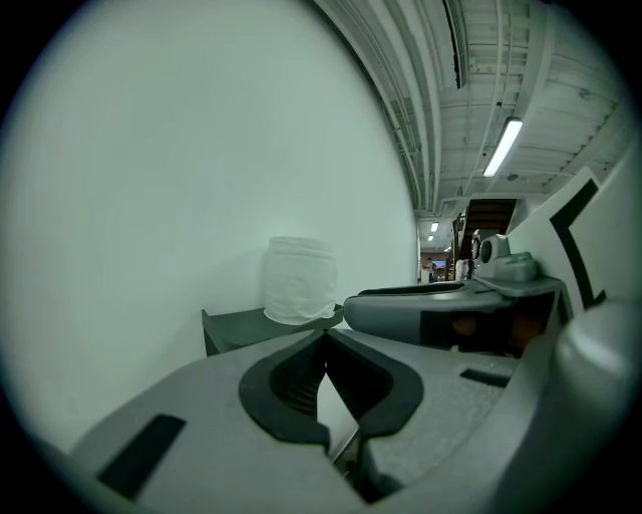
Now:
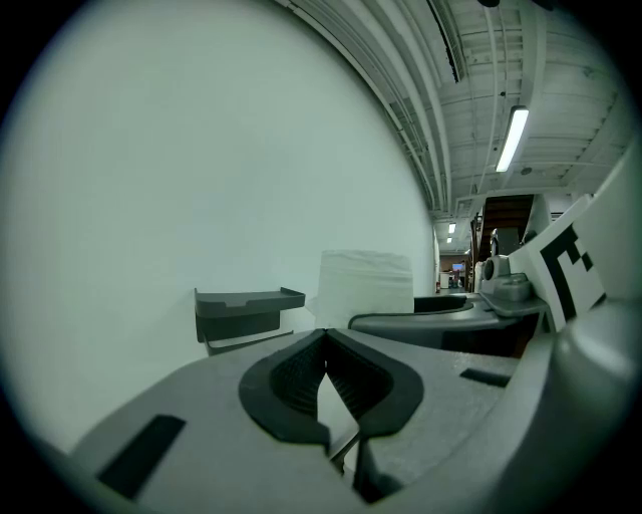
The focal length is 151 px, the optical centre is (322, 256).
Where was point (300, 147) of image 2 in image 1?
[318, 133]
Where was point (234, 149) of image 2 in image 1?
[251, 121]
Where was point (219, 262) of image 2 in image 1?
[231, 270]
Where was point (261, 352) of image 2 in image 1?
on the gripper
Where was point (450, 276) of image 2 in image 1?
[431, 272]
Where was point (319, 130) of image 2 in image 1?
[334, 118]
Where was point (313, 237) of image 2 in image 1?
[330, 236]
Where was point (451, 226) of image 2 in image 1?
[434, 225]
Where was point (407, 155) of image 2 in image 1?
[399, 154]
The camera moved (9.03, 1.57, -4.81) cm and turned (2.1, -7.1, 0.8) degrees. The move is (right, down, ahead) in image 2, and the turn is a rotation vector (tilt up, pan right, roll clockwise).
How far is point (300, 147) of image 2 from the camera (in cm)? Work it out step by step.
Match in image 1: (318, 133)
Lens distortion: too large to triangulate
Depth ≈ 38.3 cm
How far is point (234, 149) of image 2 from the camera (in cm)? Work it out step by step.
Match in image 1: (251, 121)
Lens distortion: too large to triangulate
Depth ≈ 25.2 cm
